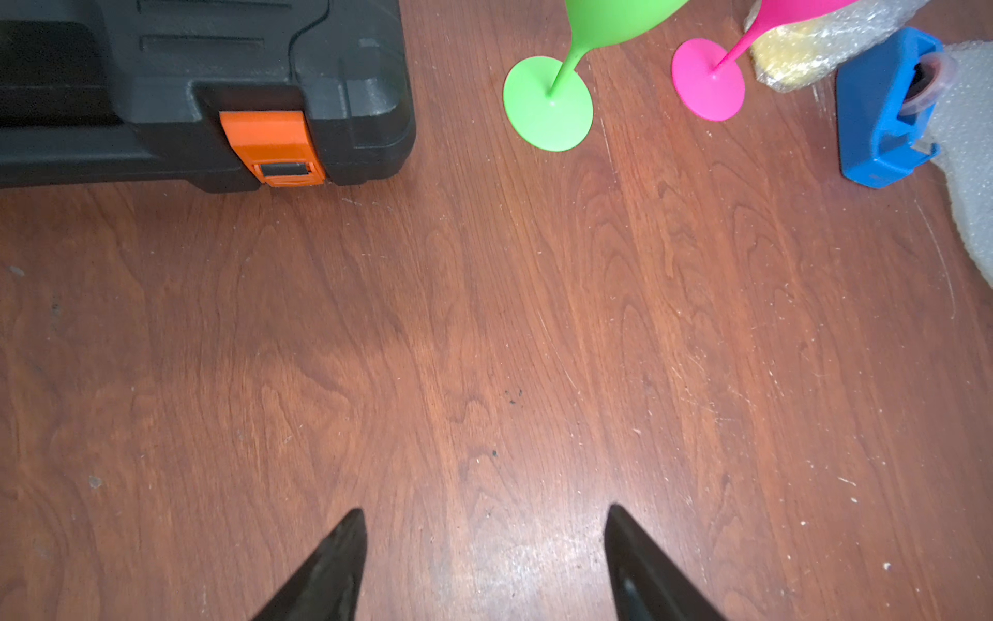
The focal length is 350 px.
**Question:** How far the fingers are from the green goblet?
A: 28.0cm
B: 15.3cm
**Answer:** A

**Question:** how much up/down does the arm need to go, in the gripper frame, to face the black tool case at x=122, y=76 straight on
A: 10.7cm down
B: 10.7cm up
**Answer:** B

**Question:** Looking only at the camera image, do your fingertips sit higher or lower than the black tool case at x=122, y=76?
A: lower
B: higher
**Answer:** A

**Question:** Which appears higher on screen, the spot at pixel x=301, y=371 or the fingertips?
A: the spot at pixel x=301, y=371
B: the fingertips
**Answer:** A

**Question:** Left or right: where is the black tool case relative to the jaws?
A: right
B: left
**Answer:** B

